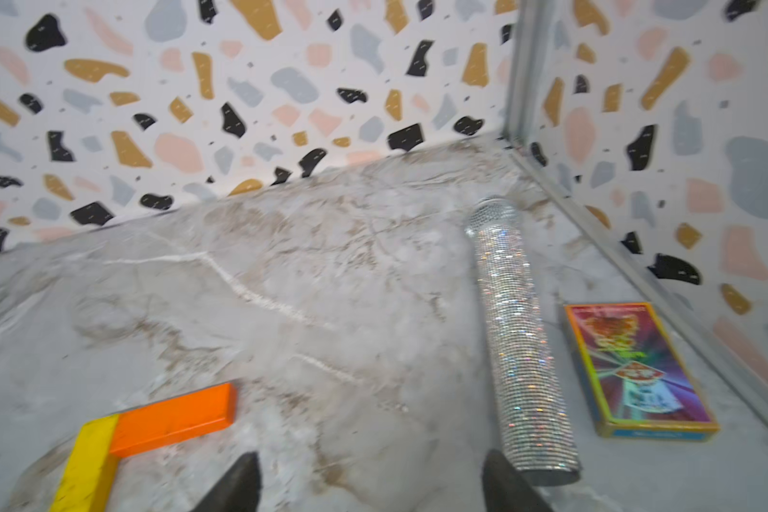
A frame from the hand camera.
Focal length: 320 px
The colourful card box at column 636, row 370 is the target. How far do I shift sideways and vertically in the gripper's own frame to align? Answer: right: 17.1cm, down: 5.2cm
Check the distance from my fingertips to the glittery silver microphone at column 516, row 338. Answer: about 15.5cm
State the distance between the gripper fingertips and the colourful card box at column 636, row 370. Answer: about 20.7cm
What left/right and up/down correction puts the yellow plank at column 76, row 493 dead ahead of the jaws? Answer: left: 20.2cm, down: 12.7cm
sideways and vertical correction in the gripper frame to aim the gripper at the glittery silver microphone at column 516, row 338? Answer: right: 9.5cm, down: 3.8cm
